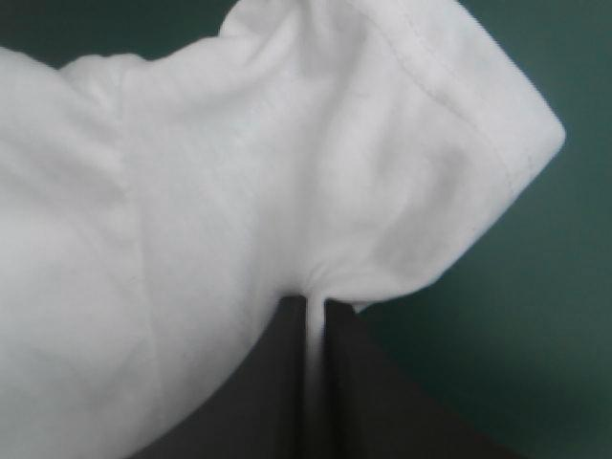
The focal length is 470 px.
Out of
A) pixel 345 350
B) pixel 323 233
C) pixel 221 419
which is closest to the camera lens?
pixel 221 419

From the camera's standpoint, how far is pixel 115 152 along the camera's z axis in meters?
0.14

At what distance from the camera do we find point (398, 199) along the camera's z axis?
119mm

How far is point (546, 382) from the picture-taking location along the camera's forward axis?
4.38 inches

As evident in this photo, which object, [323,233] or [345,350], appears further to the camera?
[323,233]

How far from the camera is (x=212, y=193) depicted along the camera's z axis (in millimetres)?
129

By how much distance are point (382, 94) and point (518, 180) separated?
4.0 centimetres

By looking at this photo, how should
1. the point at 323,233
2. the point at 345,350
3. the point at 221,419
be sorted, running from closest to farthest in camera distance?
the point at 221,419, the point at 345,350, the point at 323,233

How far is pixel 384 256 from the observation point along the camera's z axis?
0.384 feet

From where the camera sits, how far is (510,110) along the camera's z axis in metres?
0.12

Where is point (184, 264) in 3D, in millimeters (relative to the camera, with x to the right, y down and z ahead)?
(-32, 15, 127)

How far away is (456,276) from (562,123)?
46mm

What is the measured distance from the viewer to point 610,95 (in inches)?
4.53

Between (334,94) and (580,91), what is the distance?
60 millimetres

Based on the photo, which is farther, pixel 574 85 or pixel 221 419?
pixel 574 85

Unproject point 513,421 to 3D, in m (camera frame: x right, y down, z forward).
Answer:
(0.049, 0.050, 0.112)

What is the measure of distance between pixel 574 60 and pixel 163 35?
0.11 meters

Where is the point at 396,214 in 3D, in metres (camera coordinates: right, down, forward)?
(0.023, 0.002, 0.118)

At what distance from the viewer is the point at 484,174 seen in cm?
11.4

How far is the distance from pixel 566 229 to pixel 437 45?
0.184 feet

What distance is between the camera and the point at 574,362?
111 mm

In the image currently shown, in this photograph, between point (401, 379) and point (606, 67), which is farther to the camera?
point (606, 67)

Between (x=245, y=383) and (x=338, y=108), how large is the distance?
0.07 m
